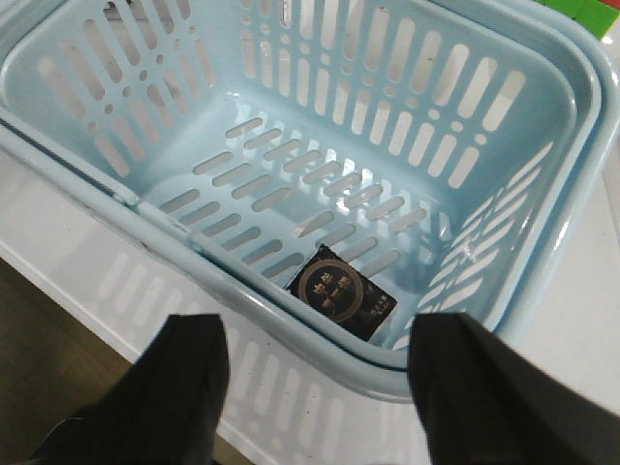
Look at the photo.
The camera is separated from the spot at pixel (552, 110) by 277mm.
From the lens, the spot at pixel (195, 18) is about 375mm away.
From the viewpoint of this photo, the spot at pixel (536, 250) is 210mm away.
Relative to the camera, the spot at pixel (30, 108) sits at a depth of 287mm.
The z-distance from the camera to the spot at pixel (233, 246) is 397mm.
